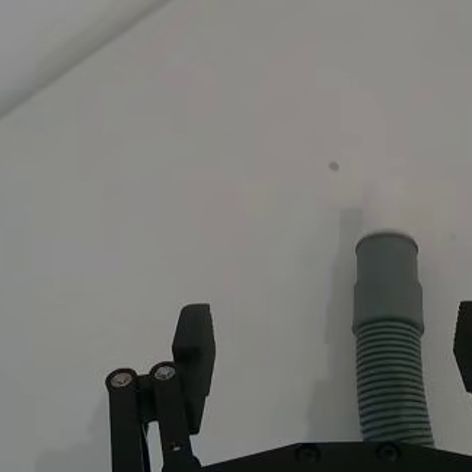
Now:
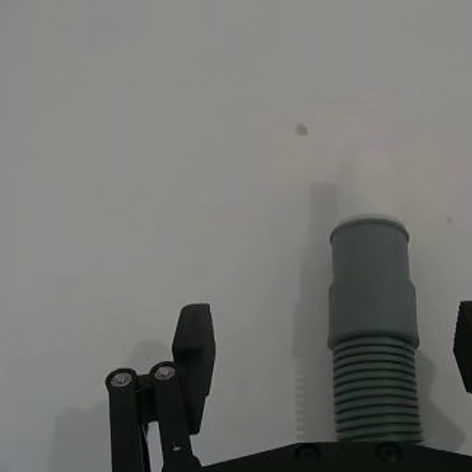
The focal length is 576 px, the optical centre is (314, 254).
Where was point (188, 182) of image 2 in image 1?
[239, 209]
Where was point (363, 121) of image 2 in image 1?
[383, 161]
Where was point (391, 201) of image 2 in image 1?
[405, 224]
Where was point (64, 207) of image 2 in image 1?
[139, 229]
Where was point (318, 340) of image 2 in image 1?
[344, 333]
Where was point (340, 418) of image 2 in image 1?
[360, 383]
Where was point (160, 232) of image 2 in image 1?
[217, 248]
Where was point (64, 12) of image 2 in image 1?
[138, 74]
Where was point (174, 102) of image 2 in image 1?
[227, 146]
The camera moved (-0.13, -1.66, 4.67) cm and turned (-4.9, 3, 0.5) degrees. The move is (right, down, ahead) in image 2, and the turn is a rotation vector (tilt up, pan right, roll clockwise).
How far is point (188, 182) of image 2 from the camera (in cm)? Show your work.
In image 1: (239, 209)
Lens distortion: small
Corrected for the turn = (239, 209) rotated by (4.9, -3, -0.5) degrees = (207, 159)
Parallax in y = 159 - 182 = -23 px
Pixels from centre = 159 - 254 = -95 px
Depth = (focal length · move down - pixels from centre · move ahead) / parallax = (576 · (-1.66) - (-95) · 4.67) / (-23) = (-956.16 - (-443.65)) / (-23) = -512.51 / (-23) = 22.3 cm
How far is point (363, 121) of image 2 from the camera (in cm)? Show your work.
In image 1: (383, 161)
Lens distortion: small
Corrected for the turn = (383, 161) rotated by (4.9, -3, -0.5) degrees = (352, 110)
Parallax in x = 352 - 363 = -11 px
Pixels from centre = 352 - 314 = 38 px
Depth = (focal length · move right - pixels from centre · move ahead) / parallax = (576 · (-0.13) - 38 · 4.67) / (-11) = (-74.88 - 177.46) / (-11) = -252.34 / (-11) = 22.9 cm
